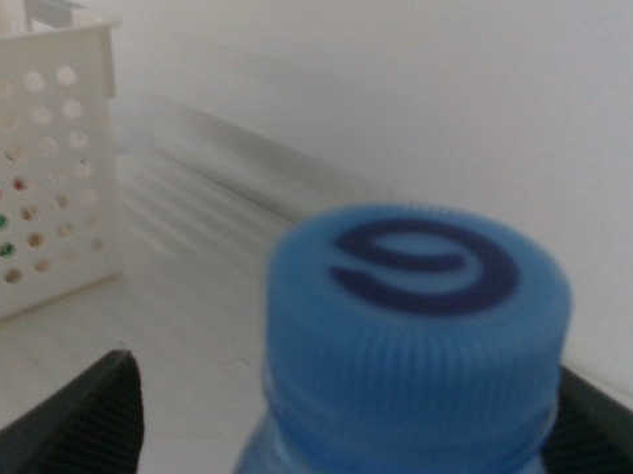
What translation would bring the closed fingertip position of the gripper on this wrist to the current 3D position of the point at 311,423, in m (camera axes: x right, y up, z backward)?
(-0.004, -0.054, -0.157)

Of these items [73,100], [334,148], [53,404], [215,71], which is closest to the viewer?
[53,404]

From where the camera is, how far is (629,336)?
0.27 metres

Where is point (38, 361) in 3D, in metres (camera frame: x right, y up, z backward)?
(-0.137, -0.062, -0.291)

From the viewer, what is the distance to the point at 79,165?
31.3 centimetres

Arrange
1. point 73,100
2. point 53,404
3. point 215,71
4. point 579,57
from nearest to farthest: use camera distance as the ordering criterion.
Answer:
point 53,404
point 579,57
point 73,100
point 215,71

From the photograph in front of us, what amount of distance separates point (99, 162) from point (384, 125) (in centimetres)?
15.7

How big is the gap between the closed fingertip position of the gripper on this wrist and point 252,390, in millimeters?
171

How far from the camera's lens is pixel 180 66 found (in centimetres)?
45.0

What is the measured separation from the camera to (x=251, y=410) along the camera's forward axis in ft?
0.89

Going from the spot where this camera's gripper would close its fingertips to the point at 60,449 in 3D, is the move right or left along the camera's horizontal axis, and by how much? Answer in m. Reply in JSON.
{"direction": "left", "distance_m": 0.037}

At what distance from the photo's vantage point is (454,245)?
330 mm

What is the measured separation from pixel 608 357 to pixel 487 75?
143 millimetres

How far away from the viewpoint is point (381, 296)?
1.079ft

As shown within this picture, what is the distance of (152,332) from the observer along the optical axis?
31.2cm

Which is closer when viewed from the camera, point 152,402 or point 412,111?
point 152,402

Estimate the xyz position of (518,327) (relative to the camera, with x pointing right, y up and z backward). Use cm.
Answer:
(10.1, -4.5, -30.5)

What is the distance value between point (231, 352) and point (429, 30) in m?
0.19

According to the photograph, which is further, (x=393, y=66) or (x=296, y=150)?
(x=296, y=150)

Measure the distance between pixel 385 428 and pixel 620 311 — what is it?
0.12m

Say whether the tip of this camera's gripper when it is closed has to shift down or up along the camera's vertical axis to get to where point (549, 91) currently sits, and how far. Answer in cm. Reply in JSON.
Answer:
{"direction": "up", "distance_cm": 9.4}

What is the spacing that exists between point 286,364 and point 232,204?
17.9 cm

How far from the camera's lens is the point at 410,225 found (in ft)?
1.14

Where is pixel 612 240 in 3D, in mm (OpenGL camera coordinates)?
(127, -1, -264)

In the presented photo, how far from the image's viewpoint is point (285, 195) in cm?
41.4

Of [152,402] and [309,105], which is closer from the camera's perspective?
[152,402]

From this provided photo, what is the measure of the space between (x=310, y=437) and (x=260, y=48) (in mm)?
240
